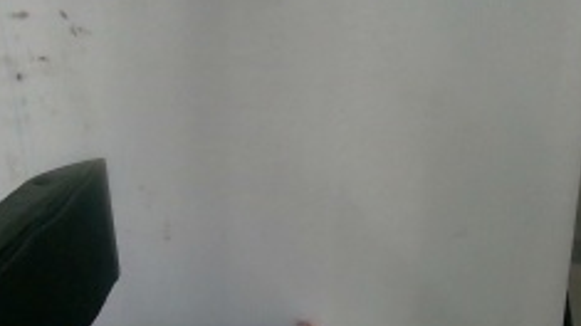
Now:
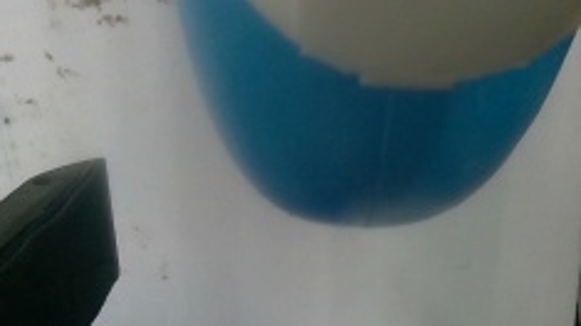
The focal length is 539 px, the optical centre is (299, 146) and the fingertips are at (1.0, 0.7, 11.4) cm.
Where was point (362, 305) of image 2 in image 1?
[360, 271]
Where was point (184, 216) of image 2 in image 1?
[188, 177]
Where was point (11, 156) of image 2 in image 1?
[21, 112]
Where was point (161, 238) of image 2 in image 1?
[165, 199]
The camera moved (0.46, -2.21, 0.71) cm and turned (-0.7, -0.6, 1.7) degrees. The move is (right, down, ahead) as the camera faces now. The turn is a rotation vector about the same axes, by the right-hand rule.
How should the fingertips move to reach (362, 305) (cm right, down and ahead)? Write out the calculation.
Match in image 1: (360, 271)
Lens distortion: small
With the camera's turn undone = (360, 271) rotated by (0.7, 0.6, -1.7) degrees = (369, 262)
Parallax in y = 262 - 305 = -43 px
Pixels from centre = 262 - 146 = 116 px
Depth = (focal length * move down - pixels from centre * move ahead) / parallax = (539 * (-2.21) - 116 * 0.71) / (-43) = (-1191.19 - 82.36) / (-43) = -1273.55 / (-43) = 29.6 cm
Right of the camera = (x - centre x) * depth / focal length = (362 - 299) * 29.6 / 539 = 3.5 cm
Down from the camera = (y - centre y) * depth / focal length = (305 - 146) * 29.6 / 539 = 8.7 cm
Offset = (right, down, depth) - fingertips = (3.5, 8.7, 29.6) - (1.0, 0.7, 11.4) = (2.5, 8.0, 18.2) cm
Between the fingers? no
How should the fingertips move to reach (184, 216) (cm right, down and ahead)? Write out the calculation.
Match in image 1: (188, 177)
Lens distortion: small
With the camera's turn undone = (188, 177) rotated by (0.7, 0.6, -1.7) degrees = (195, 174)
Parallax in y = 174 - 216 = -42 px
Pixels from centre = 174 - 146 = 28 px
Depth = (focal length * move down - pixels from centre * move ahead) / parallax = (539 * (-2.21) - 28 * 0.71) / (-42) = (-1191.19 - 19.88) / (-42) = -1211.07 / (-42) = 28.8 cm
Right of the camera = (x - centre x) * depth / focal length = (184 - 299) * 28.8 / 539 = -6.1 cm
Down from the camera = (y - centre y) * depth / focal length = (216 - 146) * 28.8 / 539 = 3.7 cm
Offset = (right, down, depth) - fingertips = (-6.1, 3.7, 28.8) - (1.0, 0.7, 11.4) = (-7.1, 3.0, 17.4) cm
Between the fingers? no
